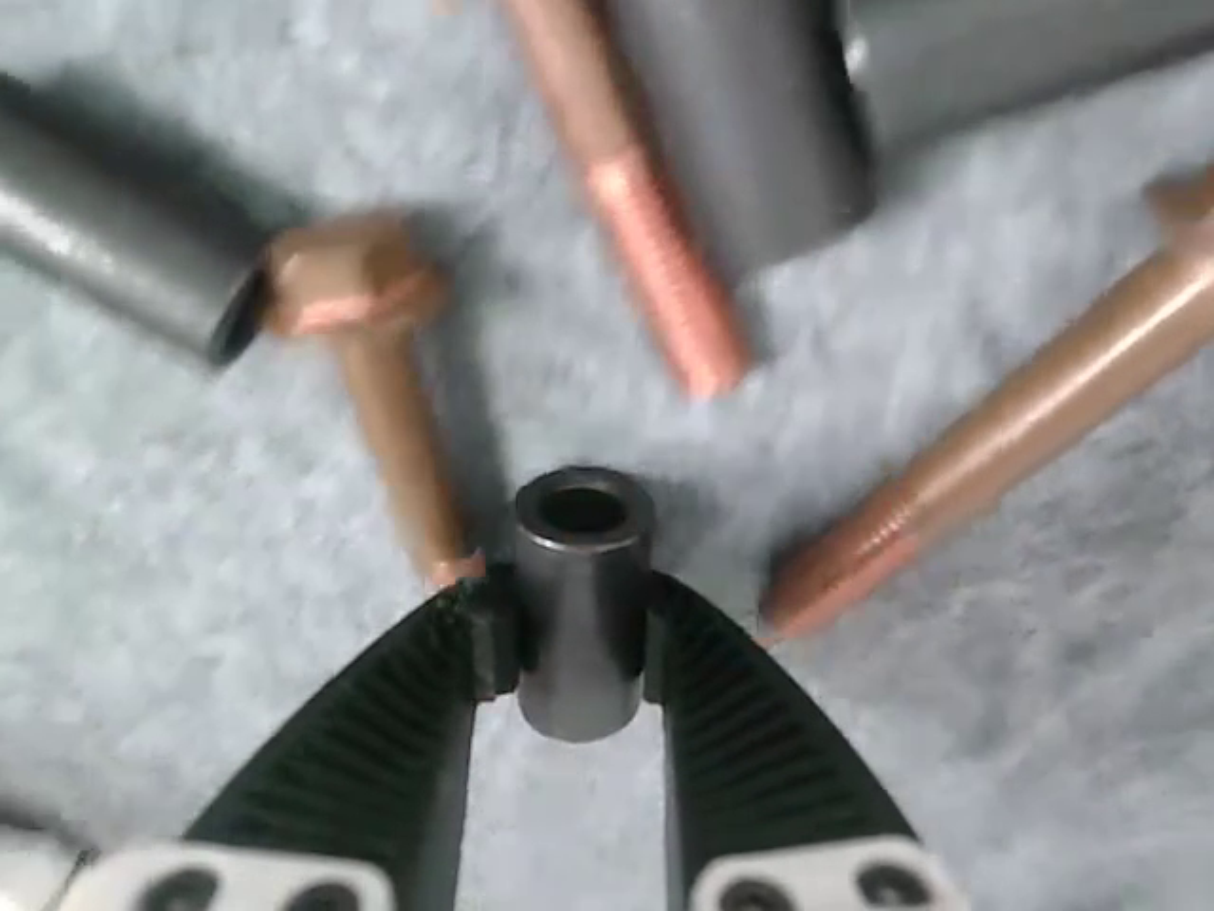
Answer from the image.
Q1. The dark sleeve — how wide is it in reality?
A1. approx. 1.6 cm

Q2. length the dark sleeve please
A2. approx. 4.0 cm

